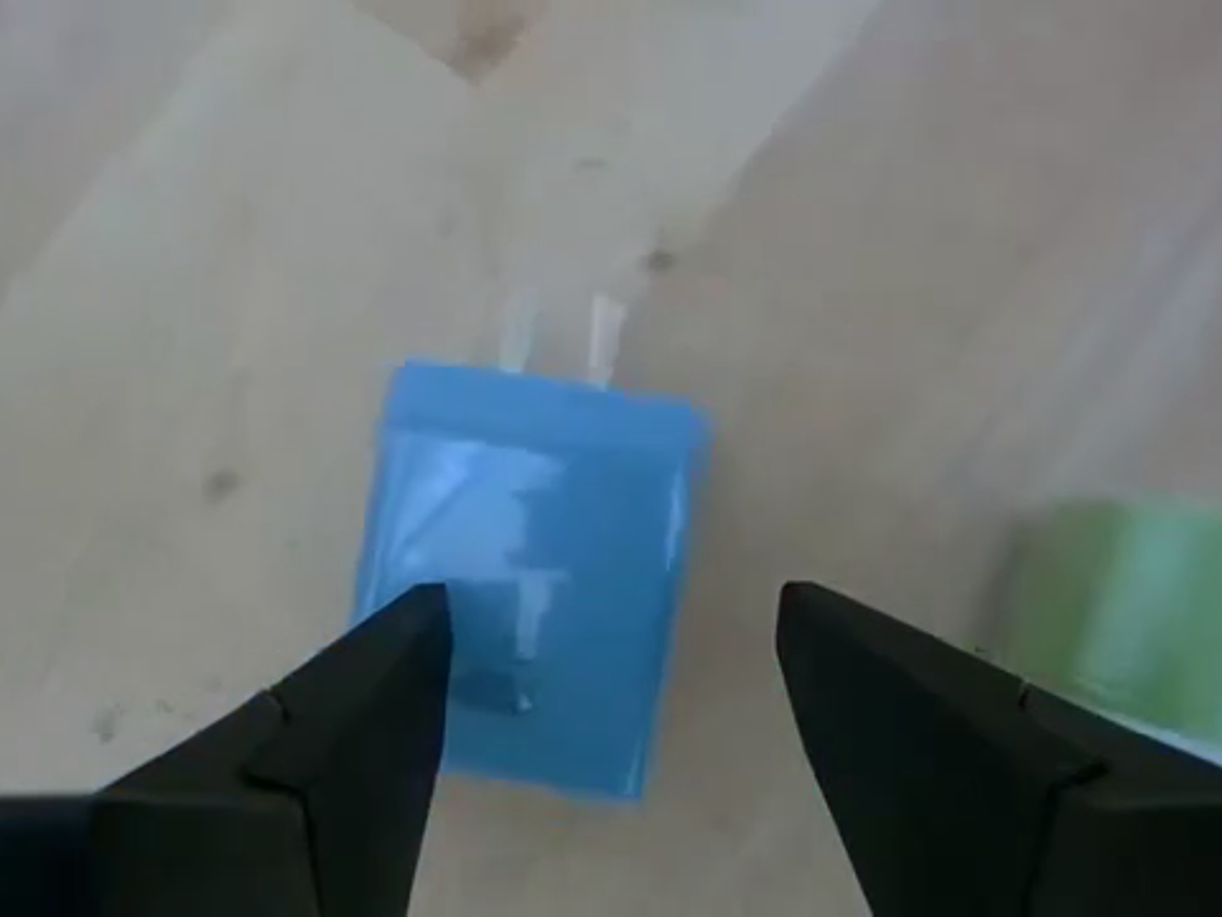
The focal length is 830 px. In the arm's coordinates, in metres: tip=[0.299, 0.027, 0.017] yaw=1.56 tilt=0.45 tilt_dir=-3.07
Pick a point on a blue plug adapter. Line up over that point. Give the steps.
Blue plug adapter: pixel (528, 574)
Spot straight below the gripper: (607, 607)
Offset right in the image ≈ -0.011 m
Offset up in the image ≈ 0.005 m
Image right, in the arm's axes = (cos(yaw), sin(yaw)) = (cos(1.56), sin(1.56)) = (0.011, 1.000)
Image up, in the arm's axes = (-sin(yaw), cos(yaw)) = (-1.000, 0.011)
Move = offset right × image right + offset up × image up = -0.011 × (0.011, 1.000) + 0.005 × (-1.000, 0.011) = (-0.005, -0.011) m
New position = tip + move = (0.299, 0.027) + (-0.005, -0.011) = (0.294, 0.016) m
Length of the move = √((-0.005)² + (-0.011)²) = 0.012 m
Lined up before the move (within 0.02 m)? 0.012 < 0.02, so yes
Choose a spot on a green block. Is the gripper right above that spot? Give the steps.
Green block: pixel (1151, 625)
Spot straight below the gripper: (607, 607)
Offset right in the image ≈ 0.074 m
Offset up in the image ≈ -0.003 m
Image right, in the arm's axes = (cos(yaw), sin(yaw)) = (cos(1.56), sin(1.56)) = (0.011, 1.000)
Image up, in the arm's axes = (-sin(yaw), cos(yaw)) = (-1.000, 0.011)
Move = offset right × image right + offset up × image up = 0.074 × (0.011, 1.000) + (-0.003) × (-1.000, 0.011) = (0.004, 0.074) m
New position = tip + move = (0.299, 0.027) + (0.004, 0.074) = (0.303, 0.101) m
Length of the move = √(0.004² + 0.074²) = 0.074 m
Lined up (within 0.02 m)? 0.074 ≥ 0.02, so no
